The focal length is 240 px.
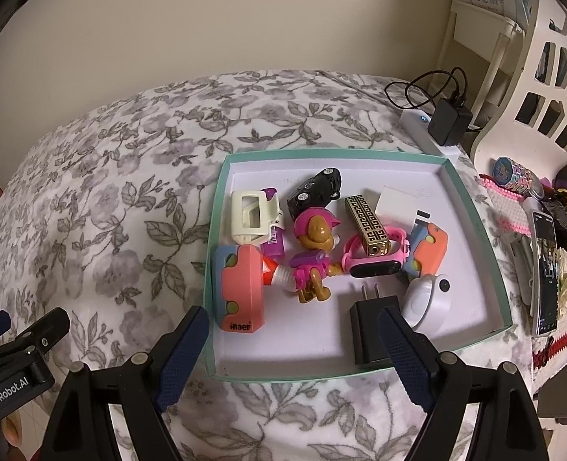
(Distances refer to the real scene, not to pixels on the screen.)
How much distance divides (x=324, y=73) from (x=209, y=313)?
51.4cm

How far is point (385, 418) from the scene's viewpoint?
0.145 m

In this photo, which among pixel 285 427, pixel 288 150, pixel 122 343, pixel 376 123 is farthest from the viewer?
pixel 376 123

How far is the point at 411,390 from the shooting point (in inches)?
2.57

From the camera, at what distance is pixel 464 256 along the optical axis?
218 millimetres

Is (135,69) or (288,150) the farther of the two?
(135,69)

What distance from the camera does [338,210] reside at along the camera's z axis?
253 mm

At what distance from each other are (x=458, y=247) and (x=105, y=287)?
408 mm

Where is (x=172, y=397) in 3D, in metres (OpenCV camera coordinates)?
(-0.040, 0.058, 0.064)

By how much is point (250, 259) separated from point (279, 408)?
12.5cm

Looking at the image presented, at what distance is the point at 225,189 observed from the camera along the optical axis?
0.851 ft

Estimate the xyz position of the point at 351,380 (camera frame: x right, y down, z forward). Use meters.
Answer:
(0.056, 0.124, 0.167)

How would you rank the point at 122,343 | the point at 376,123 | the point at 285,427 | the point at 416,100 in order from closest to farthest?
the point at 285,427 → the point at 122,343 → the point at 376,123 → the point at 416,100

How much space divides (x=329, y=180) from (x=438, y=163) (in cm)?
17.2

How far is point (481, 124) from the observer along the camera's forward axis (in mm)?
349

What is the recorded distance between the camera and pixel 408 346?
74 millimetres

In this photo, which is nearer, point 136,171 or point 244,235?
point 244,235

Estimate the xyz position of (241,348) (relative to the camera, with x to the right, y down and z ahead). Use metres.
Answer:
(-0.036, 0.099, 0.184)

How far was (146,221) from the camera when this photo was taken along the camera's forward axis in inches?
10.19

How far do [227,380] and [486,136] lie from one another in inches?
18.75

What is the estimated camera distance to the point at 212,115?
36.4cm

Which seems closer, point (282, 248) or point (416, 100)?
point (282, 248)

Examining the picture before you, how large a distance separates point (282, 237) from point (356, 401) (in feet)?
0.551
